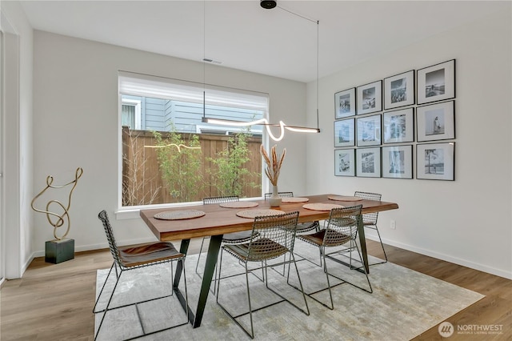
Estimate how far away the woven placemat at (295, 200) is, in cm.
321.5
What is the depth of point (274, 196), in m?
2.908
